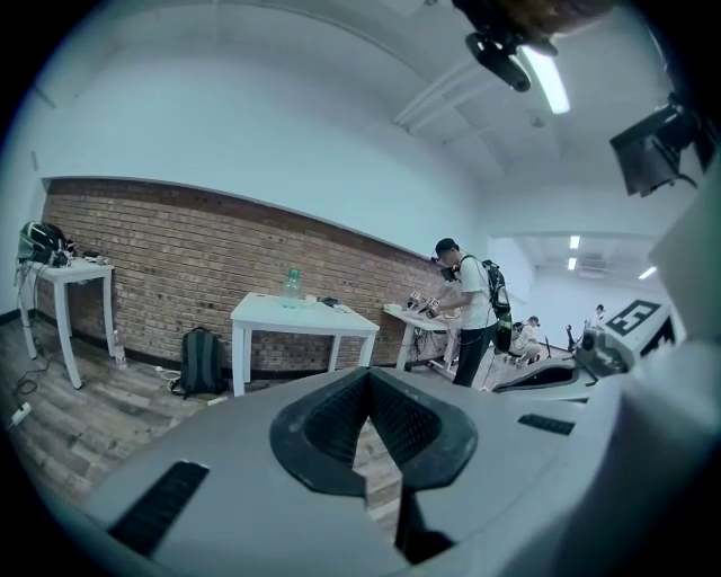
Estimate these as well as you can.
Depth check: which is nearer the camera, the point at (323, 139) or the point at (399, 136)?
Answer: the point at (323, 139)
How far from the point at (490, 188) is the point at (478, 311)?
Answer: approximately 225 cm
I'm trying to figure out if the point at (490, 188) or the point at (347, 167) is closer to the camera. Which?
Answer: the point at (347, 167)
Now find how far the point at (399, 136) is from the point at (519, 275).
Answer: approximately 431 cm
